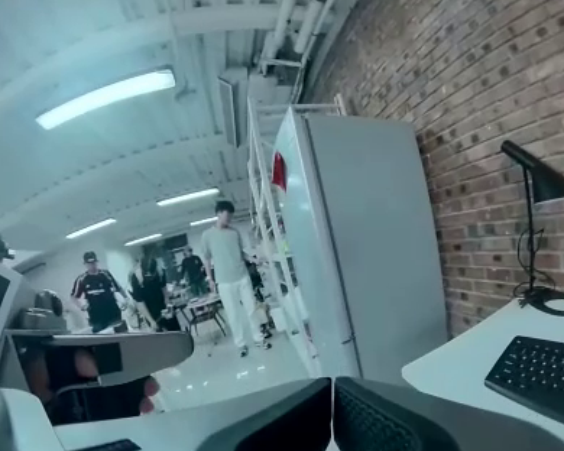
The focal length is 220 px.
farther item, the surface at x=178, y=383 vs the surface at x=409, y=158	surface at x=178, y=383
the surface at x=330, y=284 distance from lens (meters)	0.665
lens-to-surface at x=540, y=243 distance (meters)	0.380
